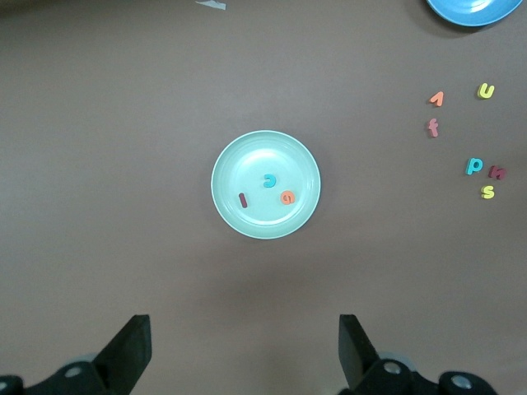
distance gripper fingertips→the green plate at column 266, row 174? Tell me briefly.
=> Around 442 mm, I'd say.
